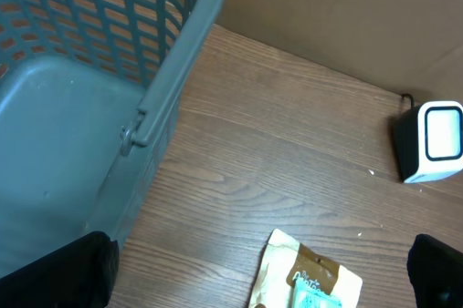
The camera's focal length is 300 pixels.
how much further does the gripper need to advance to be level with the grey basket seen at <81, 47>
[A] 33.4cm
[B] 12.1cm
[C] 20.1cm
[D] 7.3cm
[A] 33.4cm
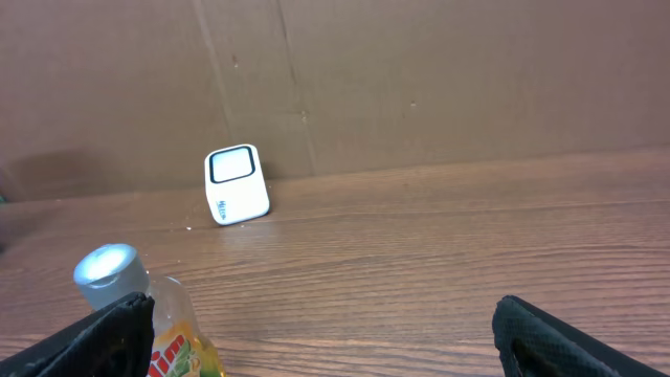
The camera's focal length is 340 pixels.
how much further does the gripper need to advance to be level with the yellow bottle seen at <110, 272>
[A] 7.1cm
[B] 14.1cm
[A] 7.1cm
